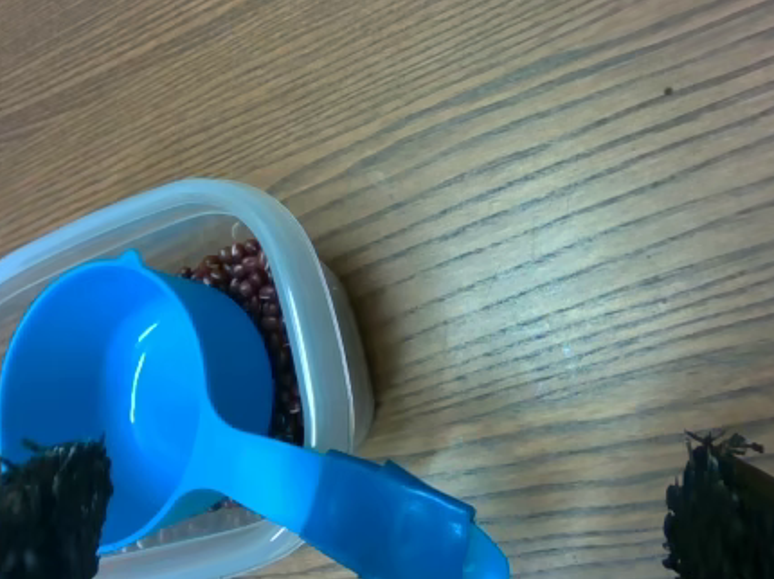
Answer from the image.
Q1. Which way should I jog the tool to line it up with the blue scoop at <135, 369>, left or right?
A1. left

Q2. Project the fingertip-to-blue scoop at <135, 369> vector onto the approach axis: how long is it?
A2. approx. 10.4 centimetres

Q3. How far should the end effector advance along its axis to be level with the bowl at <191, 216>?
A3. approx. 10.2 centimetres

Q4. In the wrist cam, what up/down offset separates the end effector's pointing axis from the bowl at <191, 216>?
A4. up by 0.7 centimetres

Q5. Gripper needs to go left or right to reach the bowl at <191, 216>?
A5. left

